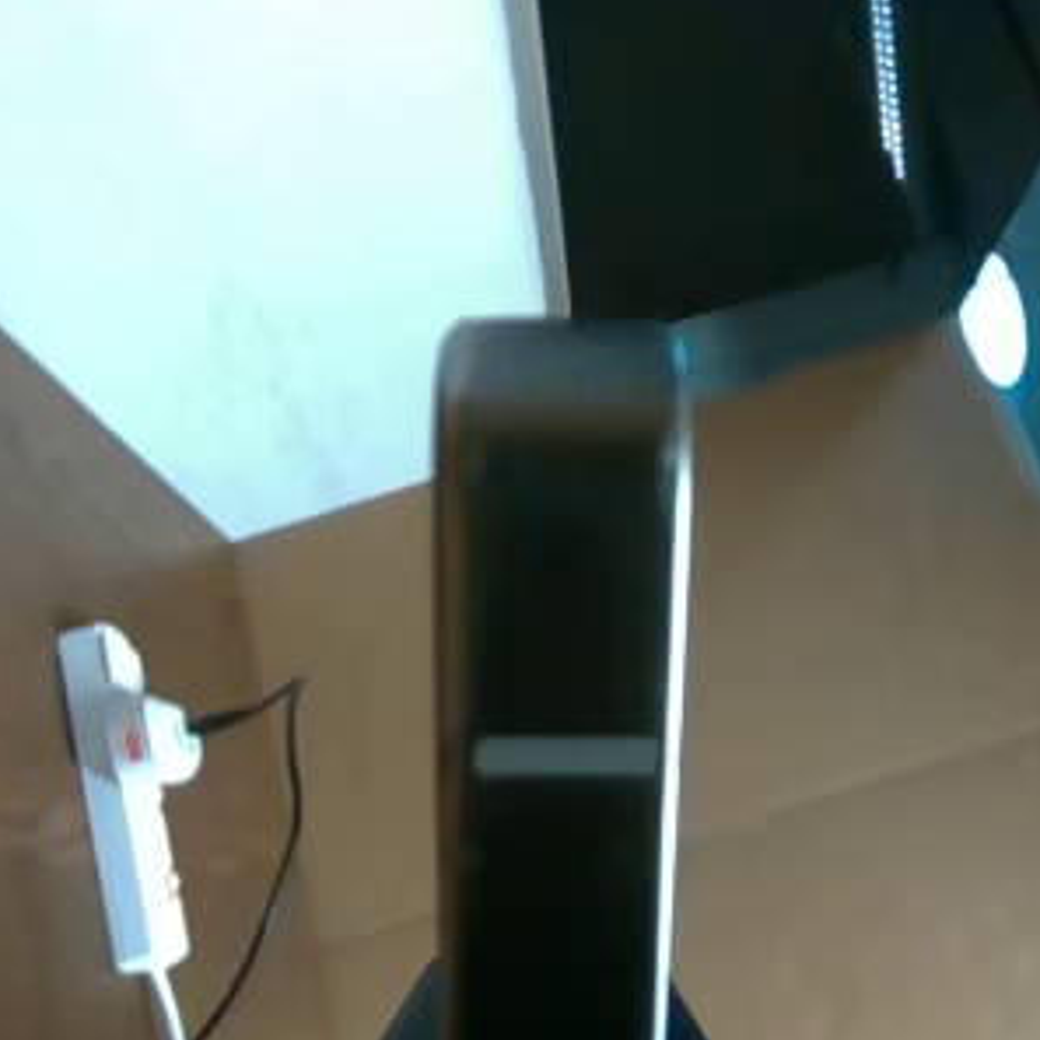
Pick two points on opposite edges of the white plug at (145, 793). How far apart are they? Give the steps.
Physical span ≈ 20.4 cm
Edge pixels: (114, 628), (178, 962)
Span in the image = √((178 - 114)² + (962 - 628)²) = 340 px
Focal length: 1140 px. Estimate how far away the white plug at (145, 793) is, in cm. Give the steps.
Distance = focal length · physical span / span in the image = 1140 · 20.4 / 340 = 68.4 cm
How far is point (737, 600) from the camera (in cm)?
108.9
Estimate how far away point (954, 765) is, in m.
1.034
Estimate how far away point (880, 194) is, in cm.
93.5
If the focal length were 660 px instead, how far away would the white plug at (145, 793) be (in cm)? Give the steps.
Distance = focal length · physical span / span in the image = 660 · 20.4 / 340 = 39.6 cm
